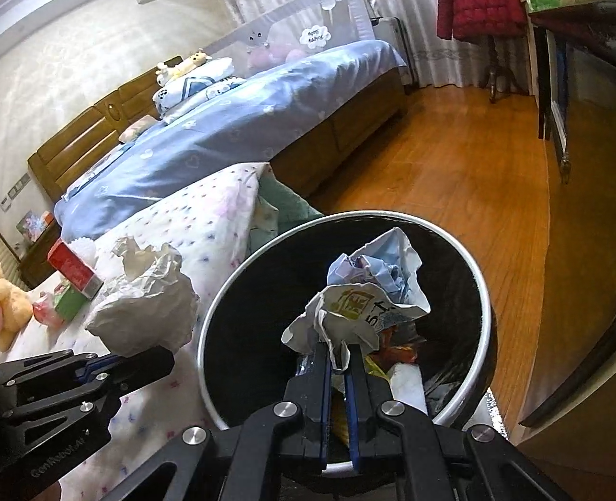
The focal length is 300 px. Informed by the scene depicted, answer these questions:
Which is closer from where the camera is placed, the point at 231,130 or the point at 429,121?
the point at 231,130

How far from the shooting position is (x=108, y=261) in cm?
36.1

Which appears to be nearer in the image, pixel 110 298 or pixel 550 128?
pixel 110 298

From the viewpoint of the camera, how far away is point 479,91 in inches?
67.17

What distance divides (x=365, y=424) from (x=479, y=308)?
0.387 ft

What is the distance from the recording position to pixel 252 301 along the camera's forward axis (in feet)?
0.829

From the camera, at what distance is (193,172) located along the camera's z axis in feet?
2.344

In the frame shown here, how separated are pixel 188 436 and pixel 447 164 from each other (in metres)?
1.267

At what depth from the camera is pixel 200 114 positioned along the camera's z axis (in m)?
0.780

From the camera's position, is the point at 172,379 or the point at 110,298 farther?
the point at 172,379

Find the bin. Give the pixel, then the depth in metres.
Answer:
(480, 291), 0.150 metres

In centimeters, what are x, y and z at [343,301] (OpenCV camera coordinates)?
(1.4, 2.1, 11.8)

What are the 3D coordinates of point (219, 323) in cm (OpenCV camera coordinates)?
(-7.1, 5.7, 22.3)

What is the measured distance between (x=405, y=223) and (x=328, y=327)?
0.441ft

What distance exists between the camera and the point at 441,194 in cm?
96.4

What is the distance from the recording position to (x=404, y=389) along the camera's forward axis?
23.8 cm

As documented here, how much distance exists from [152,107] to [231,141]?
2156 mm

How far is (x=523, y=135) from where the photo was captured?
109.6 centimetres
